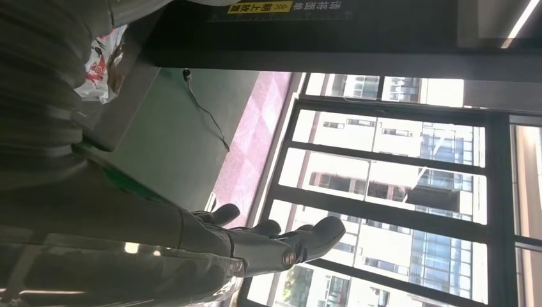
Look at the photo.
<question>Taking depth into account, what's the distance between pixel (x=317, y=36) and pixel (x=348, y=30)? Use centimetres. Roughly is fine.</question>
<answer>Around 3cm.</answer>
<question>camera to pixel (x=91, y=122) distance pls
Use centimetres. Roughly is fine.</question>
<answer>Depth: 33cm.</answer>
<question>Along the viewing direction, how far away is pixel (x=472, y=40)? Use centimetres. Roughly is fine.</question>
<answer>Depth: 26cm.</answer>
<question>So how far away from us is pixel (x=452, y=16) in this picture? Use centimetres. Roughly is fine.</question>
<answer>Looks like 28cm.</answer>
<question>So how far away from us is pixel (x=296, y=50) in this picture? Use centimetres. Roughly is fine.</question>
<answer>That's 32cm.</answer>
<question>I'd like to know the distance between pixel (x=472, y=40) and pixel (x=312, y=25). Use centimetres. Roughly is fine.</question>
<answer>About 16cm, straight-line.</answer>
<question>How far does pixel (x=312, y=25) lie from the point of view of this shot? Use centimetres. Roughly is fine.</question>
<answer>32cm, roughly.</answer>
